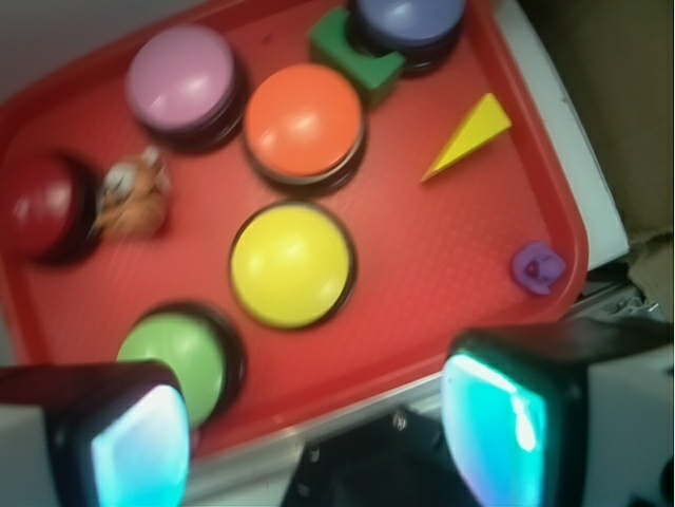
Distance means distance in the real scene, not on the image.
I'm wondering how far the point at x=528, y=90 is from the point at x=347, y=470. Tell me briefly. Just about 291 mm.
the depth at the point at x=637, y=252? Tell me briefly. 250 mm or so.
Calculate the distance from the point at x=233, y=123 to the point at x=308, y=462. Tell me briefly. Estimated: 238 mm.
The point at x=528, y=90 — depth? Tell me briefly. It's roughly 239 mm from the lens.
